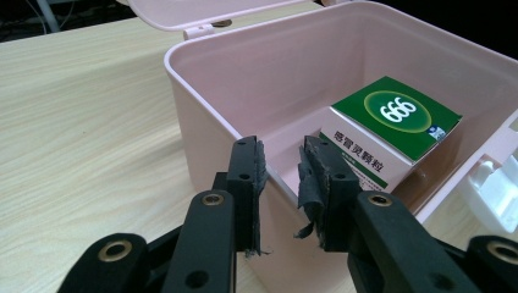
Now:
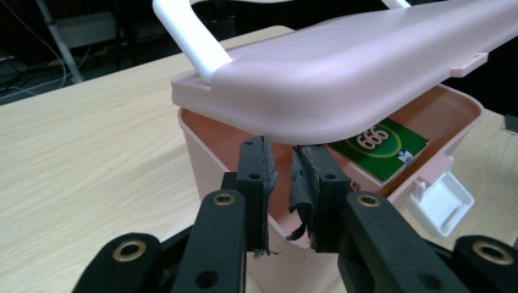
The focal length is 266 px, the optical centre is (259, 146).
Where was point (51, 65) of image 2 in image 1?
[30, 22]
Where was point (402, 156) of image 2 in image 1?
[434, 133]
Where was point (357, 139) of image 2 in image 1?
[380, 110]
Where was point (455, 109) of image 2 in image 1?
[503, 79]
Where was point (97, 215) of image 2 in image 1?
[65, 185]
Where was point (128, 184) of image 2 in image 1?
[105, 151]
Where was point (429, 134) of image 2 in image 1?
[463, 110]
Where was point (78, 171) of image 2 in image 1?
[45, 132]
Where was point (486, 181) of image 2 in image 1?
hidden
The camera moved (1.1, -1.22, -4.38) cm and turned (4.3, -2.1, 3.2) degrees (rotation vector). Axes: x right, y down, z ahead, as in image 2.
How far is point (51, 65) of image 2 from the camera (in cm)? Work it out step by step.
In image 1: (30, 22)
Lens distortion: small
Corrected for the turn = (30, 22) rotated by (-4.3, 2.1, -3.2) degrees = (47, 61)
Shift in x = 47 - 51 = -4 px, too small to triangulate
Depth ≈ 172.0 cm
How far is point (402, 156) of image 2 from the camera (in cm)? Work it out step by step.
In image 1: (434, 133)
Lens distortion: small
Corrected for the turn = (434, 133) rotated by (-4.3, 2.1, -3.2) degrees = (447, 143)
Shift in x = 447 - 402 = 45 px
Pixels from centre = 447 - 259 = 188 px
Depth = (focal length * move right - pixels from centre * move ahead) / shift = (266 * 1.1 - 188 * (-4.38)) / 45 = (292.6 - (-823.44)) / 45 = 1116.04 / 45 = 24.8 cm
